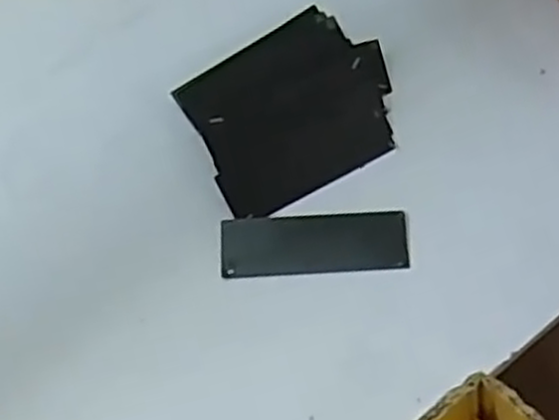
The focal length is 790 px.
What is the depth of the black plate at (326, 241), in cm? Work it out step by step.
Opposite edges: (220, 250), (407, 239)
Actual size ≈ 9.4 cm
Size in the image = √((407 - 220)² + (250 - 239)²) = 187 px
Depth = focal length · actual size / size in the image = 790 · 9.4 / 187 = 39.7 cm
